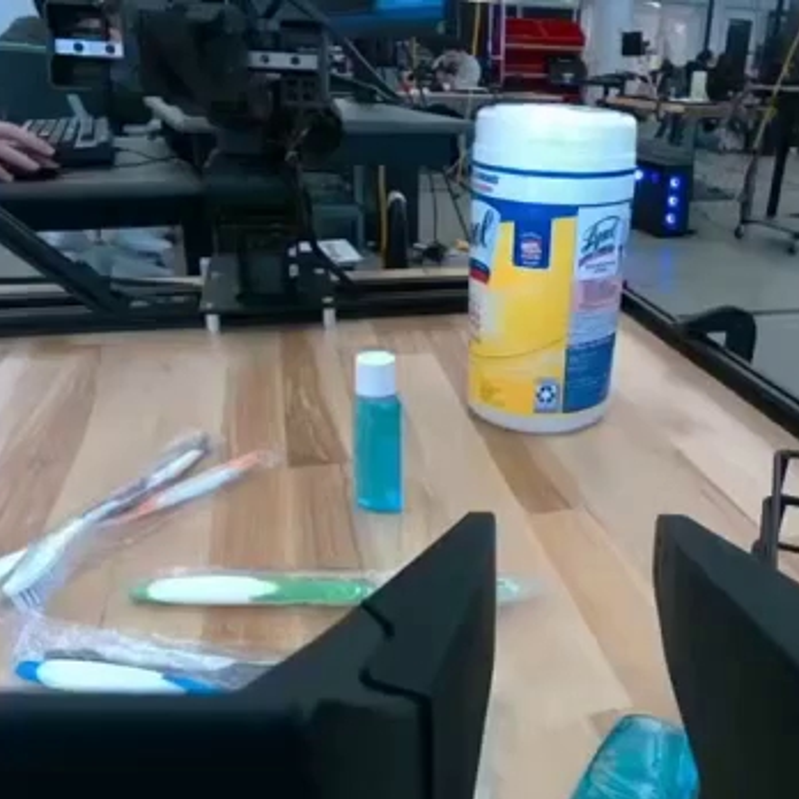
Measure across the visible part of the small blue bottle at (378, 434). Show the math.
Real size ≈ 9.3 cm
Endpoints: (378, 352), (378, 510)
Size in pixels = 510 - 352 = 158 px
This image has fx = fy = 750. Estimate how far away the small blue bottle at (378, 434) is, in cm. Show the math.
Distance = focal length × real size / size in pixels = 750 × 9.3 / 158 = 44.1 cm
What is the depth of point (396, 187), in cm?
169.0
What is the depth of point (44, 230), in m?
1.003
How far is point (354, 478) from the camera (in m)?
0.441
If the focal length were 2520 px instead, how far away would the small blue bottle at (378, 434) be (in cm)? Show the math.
Distance = focal length × real size / size in pixels = 2520 × 9.3 / 158 = 148.3 cm
